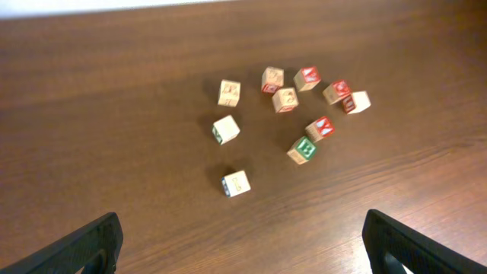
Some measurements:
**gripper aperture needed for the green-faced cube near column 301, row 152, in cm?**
4.1

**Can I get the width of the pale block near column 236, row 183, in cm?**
3.5

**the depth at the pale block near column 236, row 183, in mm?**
355

